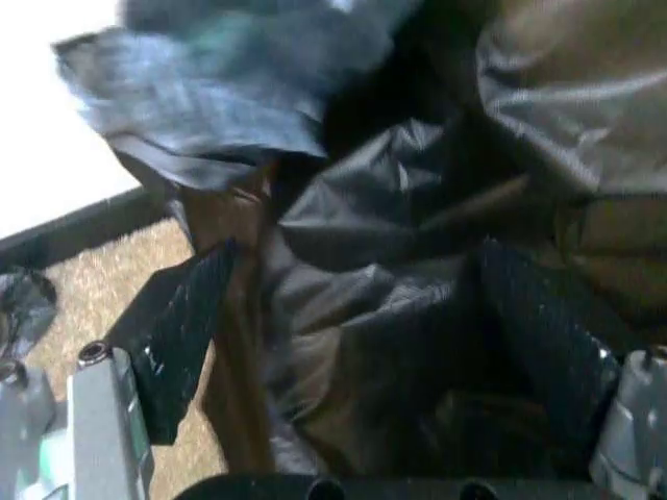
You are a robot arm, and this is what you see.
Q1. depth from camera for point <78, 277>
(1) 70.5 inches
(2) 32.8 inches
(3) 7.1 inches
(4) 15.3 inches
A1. (4)

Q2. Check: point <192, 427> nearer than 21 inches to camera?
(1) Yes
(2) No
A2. (1)

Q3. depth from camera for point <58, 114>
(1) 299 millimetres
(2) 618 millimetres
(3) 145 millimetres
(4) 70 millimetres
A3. (1)

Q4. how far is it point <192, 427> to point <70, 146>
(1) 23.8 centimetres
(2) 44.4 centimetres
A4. (1)

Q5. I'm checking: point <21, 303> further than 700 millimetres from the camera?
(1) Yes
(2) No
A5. (2)

